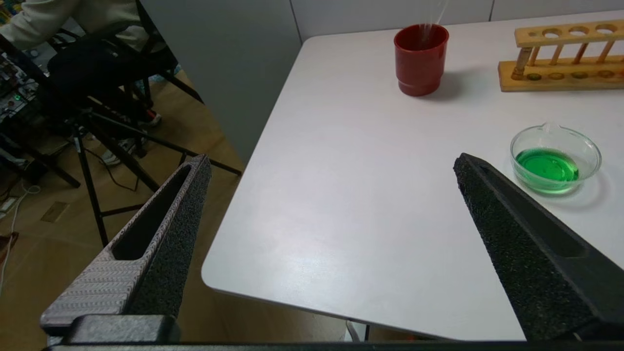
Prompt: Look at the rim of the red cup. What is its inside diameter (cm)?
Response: 7.3 centimeters.

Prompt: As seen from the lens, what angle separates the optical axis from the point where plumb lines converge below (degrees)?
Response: 39°.

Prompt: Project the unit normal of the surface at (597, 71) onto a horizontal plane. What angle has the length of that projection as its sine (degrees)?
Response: 4°.

